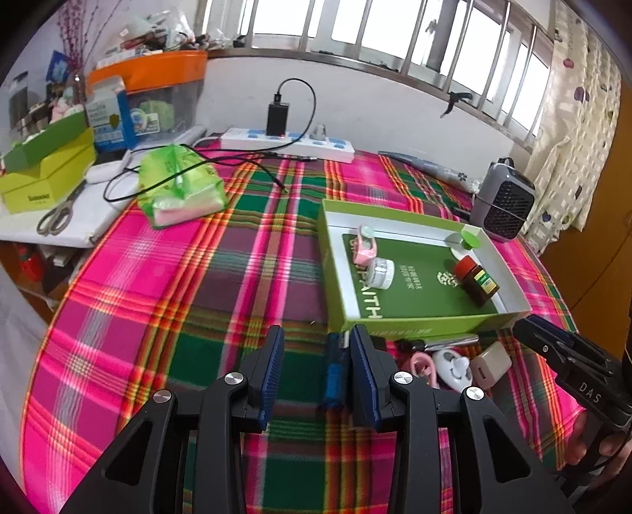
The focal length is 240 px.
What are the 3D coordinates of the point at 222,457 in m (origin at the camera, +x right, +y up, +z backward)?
(-0.023, -0.047, -0.044)

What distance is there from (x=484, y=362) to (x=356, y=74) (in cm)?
65.4

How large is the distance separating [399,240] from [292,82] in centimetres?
50.8

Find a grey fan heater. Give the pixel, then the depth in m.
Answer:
(503, 202), 0.296 m

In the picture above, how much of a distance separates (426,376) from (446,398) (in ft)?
0.32

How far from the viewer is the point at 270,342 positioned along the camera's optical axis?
0.329 feet

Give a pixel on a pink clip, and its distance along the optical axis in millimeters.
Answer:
[422, 366], 164 millimeters

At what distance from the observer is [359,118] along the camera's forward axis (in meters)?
0.56

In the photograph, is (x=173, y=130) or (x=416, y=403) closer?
(x=416, y=403)

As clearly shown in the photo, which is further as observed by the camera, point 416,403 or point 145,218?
point 145,218

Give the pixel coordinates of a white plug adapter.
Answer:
(489, 366)

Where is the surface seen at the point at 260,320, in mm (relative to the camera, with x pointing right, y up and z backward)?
(-42, -39, -181)

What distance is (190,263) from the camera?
0.20 m

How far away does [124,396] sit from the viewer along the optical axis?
0.371ft

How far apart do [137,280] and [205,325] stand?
86 mm

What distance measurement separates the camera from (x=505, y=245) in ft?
1.18

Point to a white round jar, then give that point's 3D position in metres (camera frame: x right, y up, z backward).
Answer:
(382,272), at (0.058, -0.003, -0.202)

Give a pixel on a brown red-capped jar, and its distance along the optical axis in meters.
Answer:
(475, 280), 0.227 meters

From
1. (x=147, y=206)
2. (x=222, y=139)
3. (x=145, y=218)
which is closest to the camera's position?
(x=147, y=206)

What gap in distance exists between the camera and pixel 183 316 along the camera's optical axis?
169 mm

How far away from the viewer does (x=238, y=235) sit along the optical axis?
0.24 meters

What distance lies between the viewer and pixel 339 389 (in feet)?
0.44

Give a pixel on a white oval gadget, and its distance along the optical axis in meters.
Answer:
(454, 368), 0.153 meters
